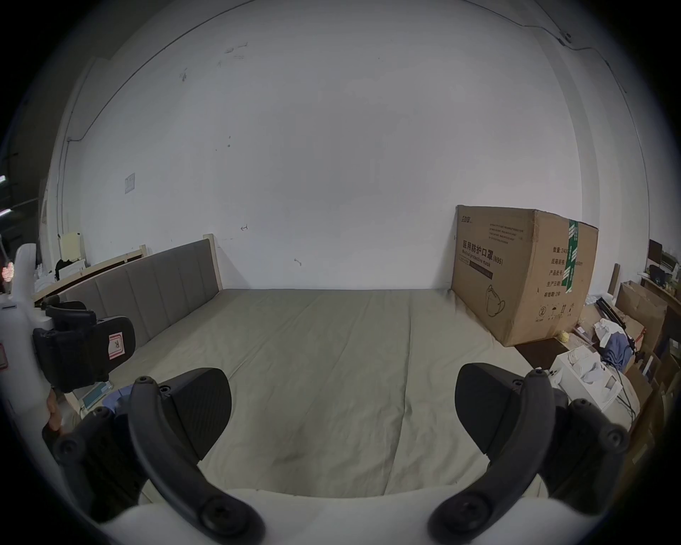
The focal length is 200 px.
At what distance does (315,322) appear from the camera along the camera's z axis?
81.3cm

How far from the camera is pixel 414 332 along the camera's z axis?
2.326 feet

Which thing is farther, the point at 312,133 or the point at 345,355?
the point at 312,133

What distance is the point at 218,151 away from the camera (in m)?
0.974

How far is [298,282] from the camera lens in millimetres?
1194

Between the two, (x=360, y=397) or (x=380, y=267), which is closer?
(x=360, y=397)

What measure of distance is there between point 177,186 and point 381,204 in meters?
1.413

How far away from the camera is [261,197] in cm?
105.7

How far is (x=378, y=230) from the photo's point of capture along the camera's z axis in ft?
3.497

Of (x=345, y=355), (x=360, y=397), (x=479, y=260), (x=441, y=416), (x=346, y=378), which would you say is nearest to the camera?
(x=441, y=416)

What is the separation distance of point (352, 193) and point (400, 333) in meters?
0.734

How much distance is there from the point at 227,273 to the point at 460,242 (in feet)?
4.743

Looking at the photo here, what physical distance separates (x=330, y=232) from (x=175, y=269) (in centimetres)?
86.7

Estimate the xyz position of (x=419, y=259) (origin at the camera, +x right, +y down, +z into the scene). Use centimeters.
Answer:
(45.3, -7.7, 109.2)

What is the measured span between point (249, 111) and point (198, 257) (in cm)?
94.2

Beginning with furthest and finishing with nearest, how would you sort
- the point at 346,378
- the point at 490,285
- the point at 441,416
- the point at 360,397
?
the point at 490,285 → the point at 346,378 → the point at 360,397 → the point at 441,416

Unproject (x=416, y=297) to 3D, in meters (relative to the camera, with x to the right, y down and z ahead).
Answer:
(0.402, 0.127, 1.011)

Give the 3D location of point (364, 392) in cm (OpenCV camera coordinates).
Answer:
(6.3, 31.0, 46.0)

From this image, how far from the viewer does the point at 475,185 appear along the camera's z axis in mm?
918

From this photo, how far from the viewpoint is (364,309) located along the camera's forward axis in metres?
0.909

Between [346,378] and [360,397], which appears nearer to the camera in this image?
[360,397]

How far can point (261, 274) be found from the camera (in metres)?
1.201

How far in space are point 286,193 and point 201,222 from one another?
2.123ft
